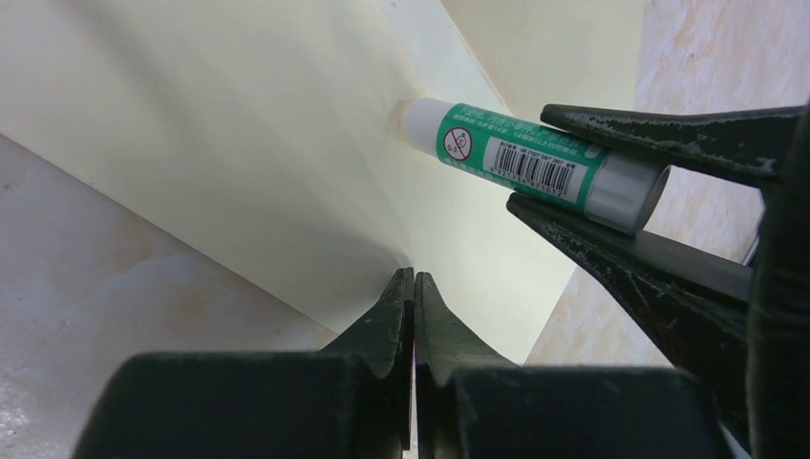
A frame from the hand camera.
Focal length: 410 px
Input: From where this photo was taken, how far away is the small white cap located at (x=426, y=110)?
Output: Approximately 12.8 cm
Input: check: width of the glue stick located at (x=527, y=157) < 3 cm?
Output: Yes
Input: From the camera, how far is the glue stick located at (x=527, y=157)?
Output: Approximately 10.2 cm
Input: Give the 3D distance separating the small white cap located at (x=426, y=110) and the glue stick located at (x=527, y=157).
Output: Approximately 4.0 cm
